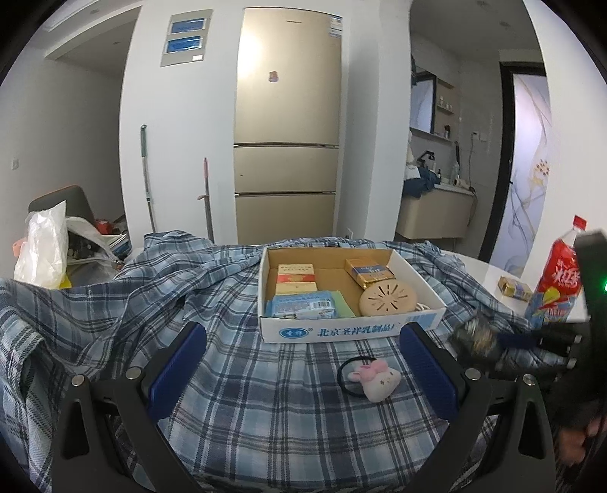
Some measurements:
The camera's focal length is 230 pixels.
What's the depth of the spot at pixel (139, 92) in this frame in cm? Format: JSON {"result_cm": 103.9}
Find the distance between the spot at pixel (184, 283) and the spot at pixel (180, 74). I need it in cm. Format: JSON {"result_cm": 165.2}
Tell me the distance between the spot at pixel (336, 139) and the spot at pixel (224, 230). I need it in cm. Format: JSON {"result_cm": 103.9}
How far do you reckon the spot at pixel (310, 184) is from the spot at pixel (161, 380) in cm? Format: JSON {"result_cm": 117.7}
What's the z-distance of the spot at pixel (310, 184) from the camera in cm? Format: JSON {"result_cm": 115.8}
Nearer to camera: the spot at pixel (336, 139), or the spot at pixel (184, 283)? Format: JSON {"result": "spot at pixel (184, 283)"}
